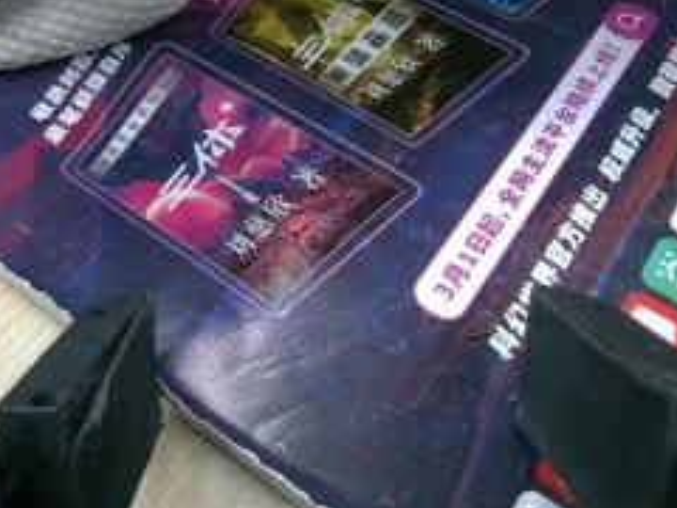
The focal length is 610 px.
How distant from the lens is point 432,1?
0.156 metres

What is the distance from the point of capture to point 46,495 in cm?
5.8

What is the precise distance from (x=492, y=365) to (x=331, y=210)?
43 mm

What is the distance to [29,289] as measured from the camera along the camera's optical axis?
0.112m

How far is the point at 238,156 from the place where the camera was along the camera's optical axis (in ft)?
0.426

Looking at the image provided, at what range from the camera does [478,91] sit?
143mm

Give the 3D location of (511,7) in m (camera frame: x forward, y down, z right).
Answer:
(0.157, -0.060, 0.042)

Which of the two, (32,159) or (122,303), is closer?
(122,303)

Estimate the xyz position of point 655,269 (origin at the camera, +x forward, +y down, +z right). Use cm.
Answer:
(12.3, 0.3, 6.1)

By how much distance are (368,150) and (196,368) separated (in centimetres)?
5.9

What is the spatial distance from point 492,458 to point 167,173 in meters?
0.083

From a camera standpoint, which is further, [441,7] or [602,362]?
[441,7]

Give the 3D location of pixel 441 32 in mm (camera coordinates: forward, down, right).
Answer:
(151, -53, 24)

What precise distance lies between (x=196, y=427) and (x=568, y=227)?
8.2 cm

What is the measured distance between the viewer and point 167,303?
0.112 metres

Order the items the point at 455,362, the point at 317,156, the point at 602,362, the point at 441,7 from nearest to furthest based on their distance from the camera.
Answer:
the point at 602,362 < the point at 455,362 < the point at 317,156 < the point at 441,7

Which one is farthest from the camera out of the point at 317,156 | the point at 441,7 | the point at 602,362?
the point at 441,7

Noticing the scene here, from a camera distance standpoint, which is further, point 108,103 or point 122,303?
point 108,103

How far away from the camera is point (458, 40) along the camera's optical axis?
0.491ft

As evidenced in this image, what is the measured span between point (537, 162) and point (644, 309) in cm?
3.7

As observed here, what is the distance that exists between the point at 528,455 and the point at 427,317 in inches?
1.15

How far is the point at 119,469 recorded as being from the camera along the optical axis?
0.071 metres

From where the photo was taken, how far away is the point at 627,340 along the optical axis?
7.5 cm
